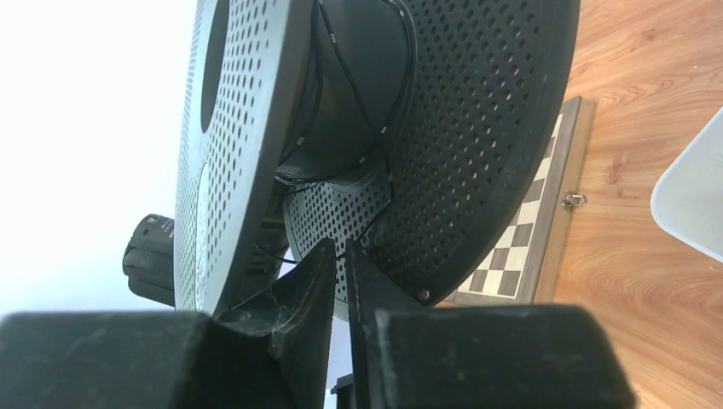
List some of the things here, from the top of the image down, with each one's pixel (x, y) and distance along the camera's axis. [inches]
1. white plastic container: [686, 201]; 9.7 in
2. wooden chessboard: [522, 267]; 16.6 in

